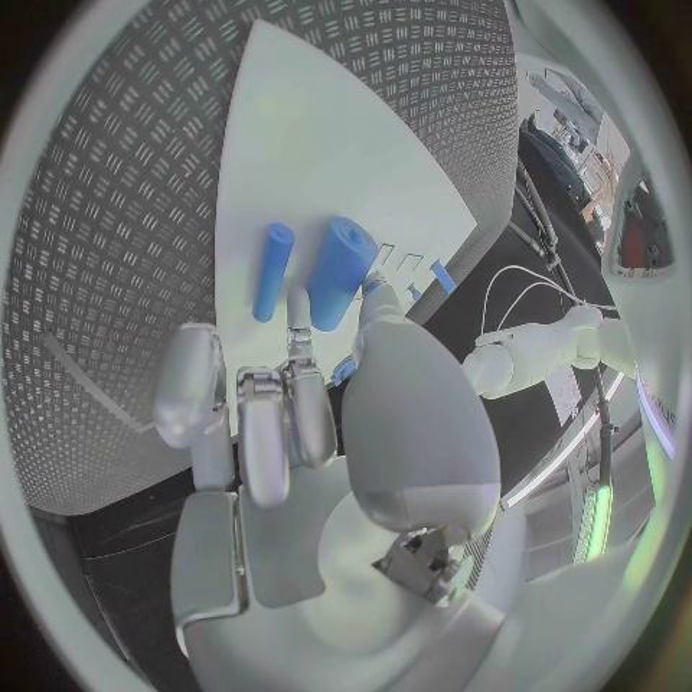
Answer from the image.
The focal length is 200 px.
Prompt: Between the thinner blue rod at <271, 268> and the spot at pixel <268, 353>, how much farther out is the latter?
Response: roughly 93 millimetres

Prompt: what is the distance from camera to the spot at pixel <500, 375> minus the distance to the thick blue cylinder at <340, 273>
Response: roughly 186 millimetres

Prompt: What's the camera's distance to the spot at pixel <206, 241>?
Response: roughly 77 millimetres

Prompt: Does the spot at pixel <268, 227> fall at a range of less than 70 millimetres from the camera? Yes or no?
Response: no

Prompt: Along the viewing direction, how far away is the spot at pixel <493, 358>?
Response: roughly 306 millimetres

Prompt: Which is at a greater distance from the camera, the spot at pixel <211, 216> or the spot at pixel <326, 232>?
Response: the spot at pixel <326, 232>

